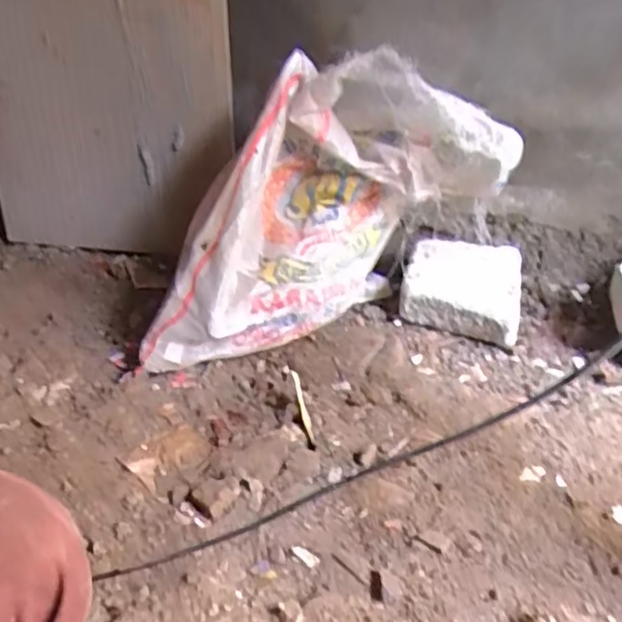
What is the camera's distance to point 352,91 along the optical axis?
0.988 m

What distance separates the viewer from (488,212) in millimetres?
1116

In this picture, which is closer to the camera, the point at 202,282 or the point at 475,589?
the point at 475,589

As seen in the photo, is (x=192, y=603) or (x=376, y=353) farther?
(x=376, y=353)

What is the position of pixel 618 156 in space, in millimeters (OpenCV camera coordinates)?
(512, -257, 1053)

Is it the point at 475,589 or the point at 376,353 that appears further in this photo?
the point at 376,353

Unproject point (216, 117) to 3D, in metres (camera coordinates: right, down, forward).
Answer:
(-0.183, -0.372, 1.215)

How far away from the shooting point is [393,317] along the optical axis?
113.3 centimetres

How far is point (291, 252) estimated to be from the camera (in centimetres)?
100.8

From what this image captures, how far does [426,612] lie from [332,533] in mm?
140

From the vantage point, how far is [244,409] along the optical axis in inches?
36.76

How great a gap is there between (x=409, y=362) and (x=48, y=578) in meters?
0.747

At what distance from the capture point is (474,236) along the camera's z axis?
116.2 cm

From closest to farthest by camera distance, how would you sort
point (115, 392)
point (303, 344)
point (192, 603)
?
point (192, 603) → point (115, 392) → point (303, 344)

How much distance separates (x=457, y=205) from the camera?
1.113 meters

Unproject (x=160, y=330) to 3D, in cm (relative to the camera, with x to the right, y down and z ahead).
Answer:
(-23.5, 3.1, 98.7)

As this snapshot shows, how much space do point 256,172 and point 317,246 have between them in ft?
0.514

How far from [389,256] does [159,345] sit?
416 mm

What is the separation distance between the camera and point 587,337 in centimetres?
101.9

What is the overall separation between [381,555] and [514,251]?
64.2 cm

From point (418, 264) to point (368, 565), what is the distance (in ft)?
1.875

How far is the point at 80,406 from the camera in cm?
95.0

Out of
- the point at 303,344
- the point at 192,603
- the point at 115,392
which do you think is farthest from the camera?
the point at 303,344
